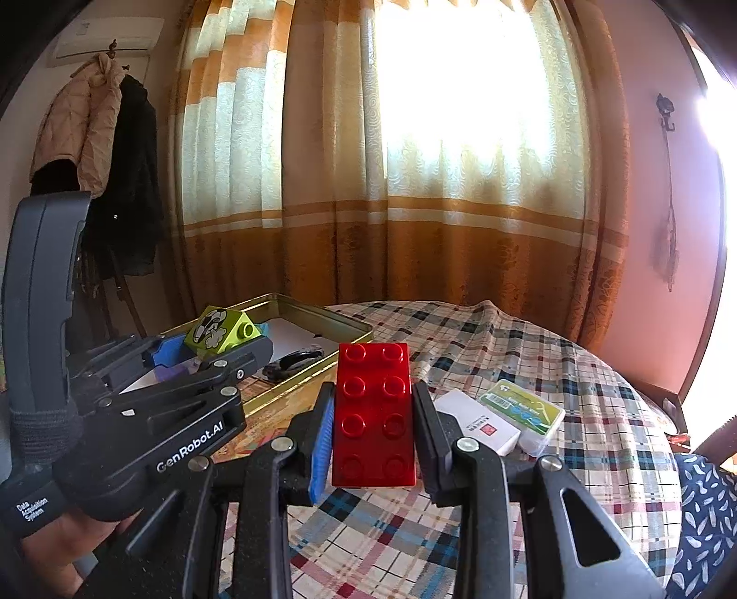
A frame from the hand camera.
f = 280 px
Input: Give me the range from the camera to the red block at column 374, row 415.
Options: 10 centimetres | 5 centimetres
Output: 10 centimetres
Input: Give me the range from the camera to the tablecloth at column 576, row 392.
Options: 42 centimetres | 25 centimetres
Output: 25 centimetres
Input: Give me the range from the camera to the surface at column 431, row 489.
Options: 7 centimetres | 3 centimetres
Output: 7 centimetres
Input: Give me the range from the camera to the surface at column 166, row 470.
Options: 4 centimetres | 10 centimetres | 16 centimetres | 6 centimetres
Output: 6 centimetres
Input: Give me the range from the camera to the surface at column 206, row 264.
Options: 121 centimetres | 234 centimetres
Output: 121 centimetres
Input: Give me the range from the camera to the surface at column 453, row 164.
Options: 38 centimetres | 59 centimetres
Output: 59 centimetres
Input: In terms of depth, which comes first from the camera: the surface at column 390, row 527 or the surface at column 562, row 365?
Options: the surface at column 390, row 527 | the surface at column 562, row 365
Output: the surface at column 390, row 527
Input: How far away from the viewer does the surface at column 191, row 199 sit?
Options: 205 centimetres | 111 centimetres
Output: 111 centimetres
